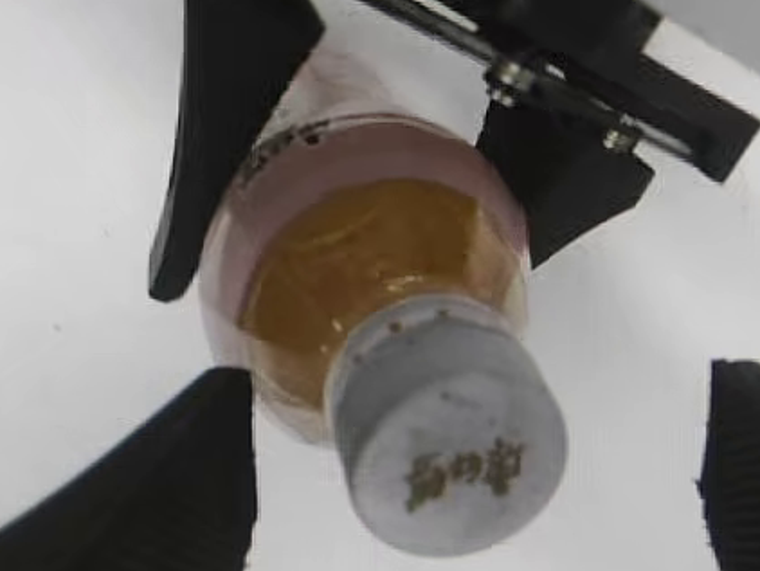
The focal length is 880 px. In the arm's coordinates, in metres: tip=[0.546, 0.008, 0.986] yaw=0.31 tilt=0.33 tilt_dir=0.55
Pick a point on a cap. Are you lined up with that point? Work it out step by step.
Cap: pixel (445, 418)
Where the gripper would land: (487, 435)
Gap right in the image ≈ -0.009 m
Gap up in the image ≈ 0.010 m
Image right, in the arm's axes = (cos(yaw), sin(yaw)) = (cos(0.31), sin(0.31)) = (0.952, 0.305)
Image up, in the arm's axes = (-sin(yaw), cos(yaw)) = (-0.305, 0.952)
Move = gap right × image right + gap up × image up = -0.009 × (0.952, 0.305) + 0.010 × (-0.305, 0.952) = (-0.012, 0.007) m
New position = tip + move = (0.546, 0.008) + (-0.012, 0.007) = (0.534, 0.015) m
Distance to move = √((-0.012)² + 0.007²) = 0.014 m
Lined up (within 0.02 m)? 0.014 < 0.02, so yes
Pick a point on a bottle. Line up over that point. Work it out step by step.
Bottle: pixel (366, 263)
Where the gripper would land: (487, 435)
Gap right in the image ≈ -0.011 m
Gap up in the image ≈ 0.018 m
Image right, in the arm's axes = (cos(yaw), sin(yaw)) = (cos(0.31), sin(0.31)) = (0.952, 0.305)
Image up, in the arm's axes = (-sin(yaw), cos(yaw)) = (-0.305, 0.952)
Move = gap right × image right + gap up × image up = -0.011 × (0.952, 0.305) + 0.018 × (-0.305, 0.952) = (-0.016, 0.014) m
New position = tip + move = (0.546, 0.008) + (-0.016, 0.014) = (0.530, 0.022) m
Distance to move = √((-0.016)² + 0.014²) = 0.021 m
Lined up before the move (within 0.02 m)? 0.021 ≥ 0.02, so no
